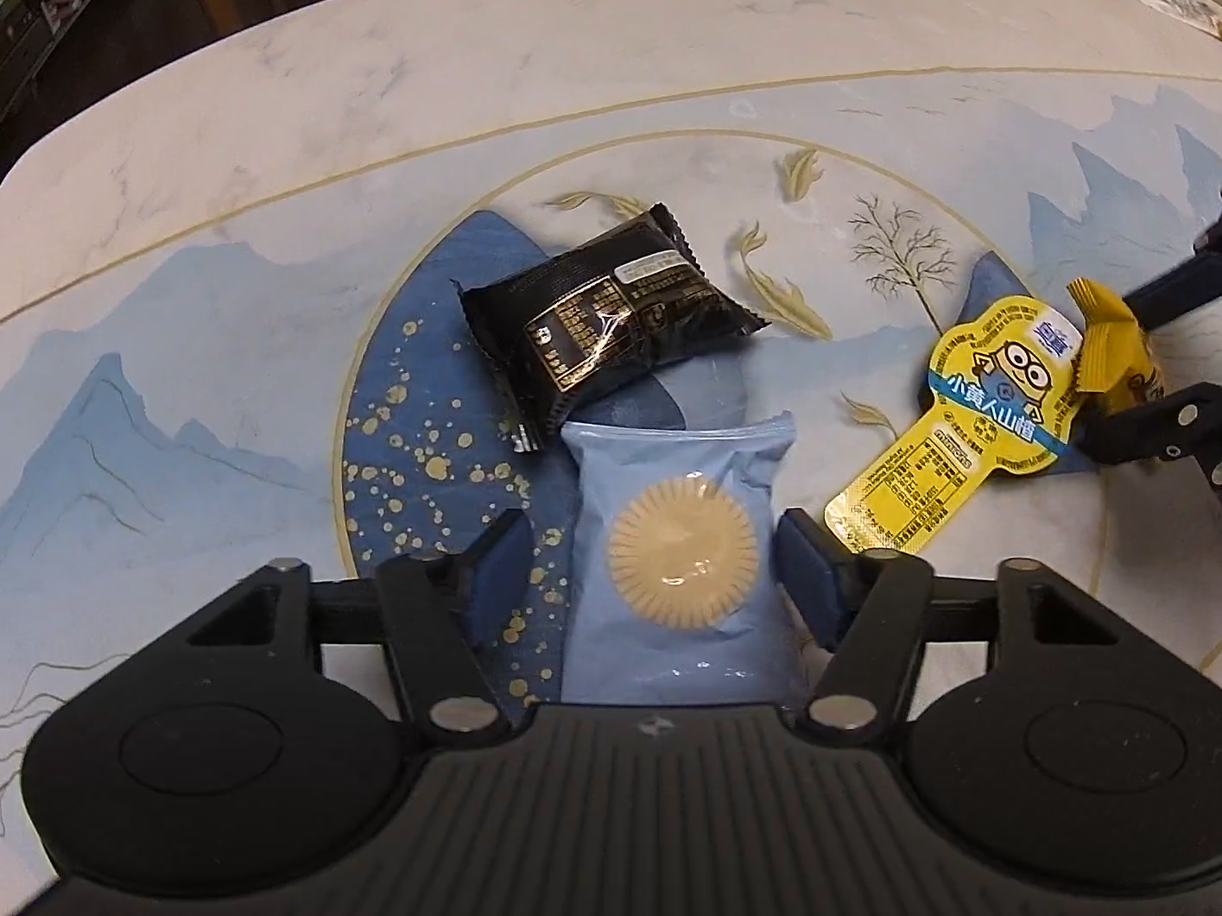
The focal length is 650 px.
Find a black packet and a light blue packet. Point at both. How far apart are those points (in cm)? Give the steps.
Black packet: at (600, 330), depth ≈ 17.2 cm
Light blue packet: at (680, 571), depth ≈ 14.1 cm
Gap in the image plane ≈ 5.9 cm
Depth gap = 17.2 - 14.1 = 3.1 cm
Total distance = √(gap in the image plane² + depth gap²) = √(5.9² + 3.1²) = 6.7 cm
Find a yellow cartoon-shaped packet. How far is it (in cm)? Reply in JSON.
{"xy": [972, 423], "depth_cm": 17.5}
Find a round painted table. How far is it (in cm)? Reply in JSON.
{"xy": [574, 52], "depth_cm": 27.8}
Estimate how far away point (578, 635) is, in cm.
13.9
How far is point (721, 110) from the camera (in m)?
0.26
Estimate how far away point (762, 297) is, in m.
0.21
